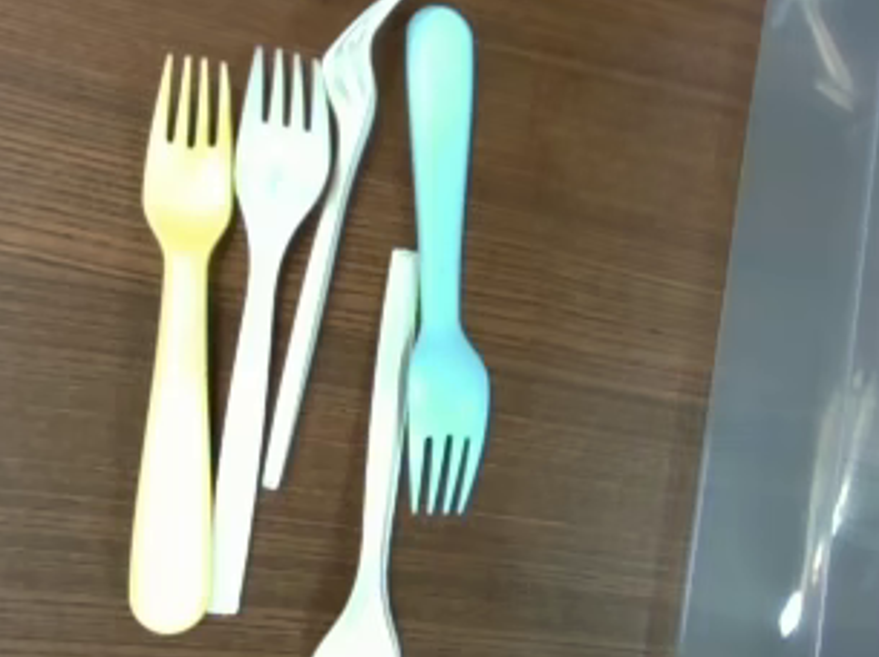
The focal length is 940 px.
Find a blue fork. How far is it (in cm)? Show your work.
Position in the image: (439, 263)
Opposite edges: (448, 7), (448, 514)
Apparent size = 514 - 7 = 507 px
Physical size ≈ 15.8 cm
Depth = focal length · physical size / apparent size = 940 · 15.8 / 507 = 29.3 cm
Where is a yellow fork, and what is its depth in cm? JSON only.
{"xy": [180, 352], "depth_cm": 26.1}
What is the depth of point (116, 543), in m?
0.26
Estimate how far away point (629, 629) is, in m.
0.29
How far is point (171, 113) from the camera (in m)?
0.27
